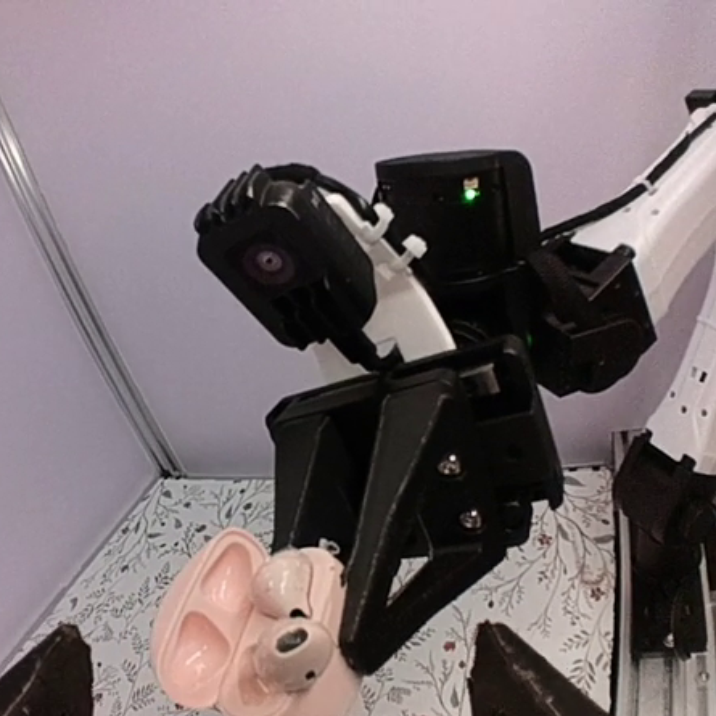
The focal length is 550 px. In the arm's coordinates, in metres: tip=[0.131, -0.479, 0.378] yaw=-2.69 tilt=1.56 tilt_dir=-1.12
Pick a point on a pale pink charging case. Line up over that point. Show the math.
Pale pink charging case: pixel (208, 626)
Spot straight below the gripper: (303, 692)
Offset right in the image ~ -0.022 m
Offset up in the image ~ 0.019 m
Image right, in the arm's axes = (cos(yaw), sin(yaw)) = (cos(-2.69), sin(-2.69)) = (-0.900, -0.436)
Image up, in the arm's axes = (-sin(yaw), cos(yaw)) = (0.436, -0.900)
Move = offset right * image right + offset up * image up = -0.022 * (-0.900, -0.436) + 0.019 * (0.436, -0.900) = (0.028, -0.008) m
New position = tip + move = (0.131, -0.479) + (0.028, -0.008) = (0.159, -0.487) m
Distance to move = sqrt(0.028**2 + (-0.008)**2) = 0.029 m
Already lined up (within 0.02 m)? 0.029 >= 0.02, so no
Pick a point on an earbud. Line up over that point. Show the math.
Earbud: pixel (279, 588)
Spot straight below the gripper: (303, 692)
Offset right in the image ~ -0.003 m
Offset up in the image ~ 0.025 m
Image right, in the arm's axes = (cos(yaw), sin(yaw)) = (cos(-2.69), sin(-2.69)) = (-0.900, -0.436)
Image up, in the arm's axes = (-sin(yaw), cos(yaw)) = (0.436, -0.900)
Move = offset right * image right + offset up * image up = -0.003 * (-0.900, -0.436) + 0.025 * (0.436, -0.900) = (0.014, -0.021) m
New position = tip + move = (0.131, -0.479) + (0.014, -0.021) = (0.145, -0.500) m
Distance to move = sqrt(0.014**2 + (-0.021)**2) = 0.025 m
Already lined up (within 0.02 m)? 0.025 >= 0.02, so no
